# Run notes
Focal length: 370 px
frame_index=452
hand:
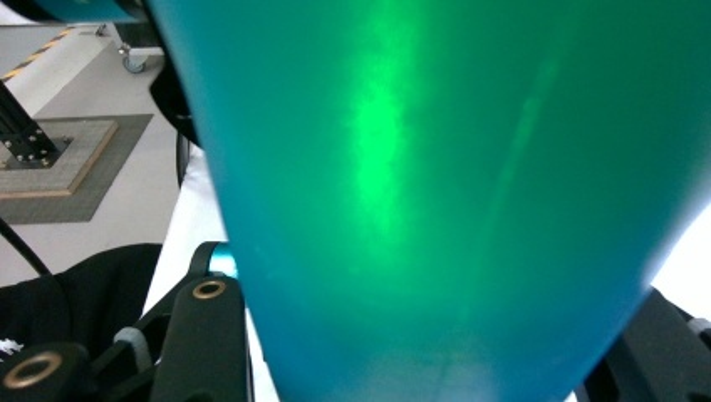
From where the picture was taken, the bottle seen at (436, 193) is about 4.3 cm away.
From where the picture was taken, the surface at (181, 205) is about 28.2 cm away.
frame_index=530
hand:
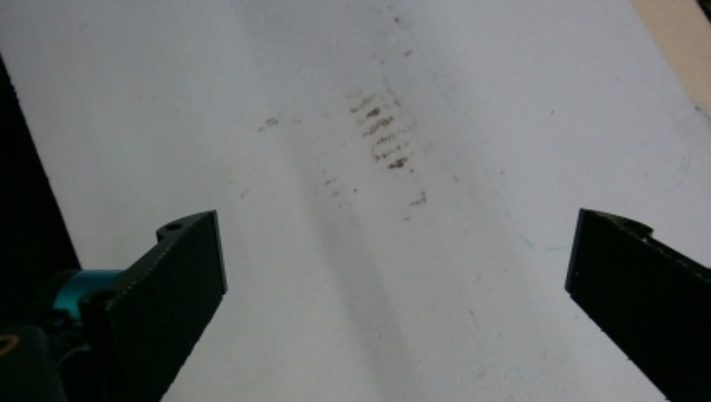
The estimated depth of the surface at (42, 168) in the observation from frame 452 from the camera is 144.0 cm.
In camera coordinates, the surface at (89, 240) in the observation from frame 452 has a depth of 118.9 cm.
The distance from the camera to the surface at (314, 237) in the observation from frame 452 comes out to 5.0 cm.
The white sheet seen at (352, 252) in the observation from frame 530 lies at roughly 27.2 cm from the camera.
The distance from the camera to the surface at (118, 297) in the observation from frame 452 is 30.2 cm.
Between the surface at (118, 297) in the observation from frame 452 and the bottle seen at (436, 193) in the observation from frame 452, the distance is 34.2 cm.
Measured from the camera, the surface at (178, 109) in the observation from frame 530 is 27.8 cm away.
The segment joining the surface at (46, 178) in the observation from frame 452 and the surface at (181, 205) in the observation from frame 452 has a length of 153.9 cm.
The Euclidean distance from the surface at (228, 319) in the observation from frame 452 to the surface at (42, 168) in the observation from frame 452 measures 183.9 cm.
